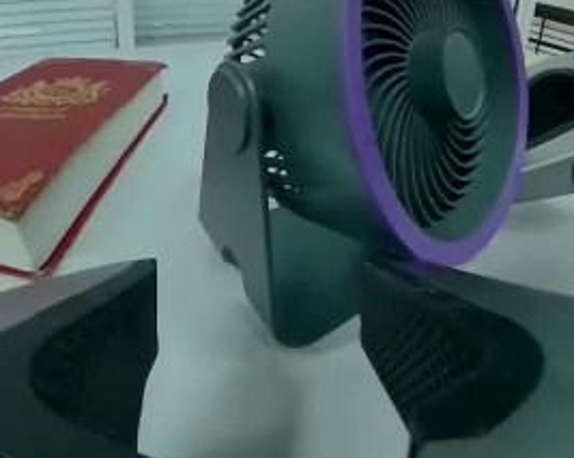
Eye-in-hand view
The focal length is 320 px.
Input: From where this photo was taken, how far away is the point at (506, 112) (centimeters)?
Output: About 15.4 cm.
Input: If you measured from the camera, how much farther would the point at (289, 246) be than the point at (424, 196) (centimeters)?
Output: About 6.9 cm.
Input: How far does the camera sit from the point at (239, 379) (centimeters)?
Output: About 15.2 cm.
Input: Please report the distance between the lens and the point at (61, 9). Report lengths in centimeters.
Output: About 43.7 cm.
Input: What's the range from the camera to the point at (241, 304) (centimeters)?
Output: About 18.1 cm.
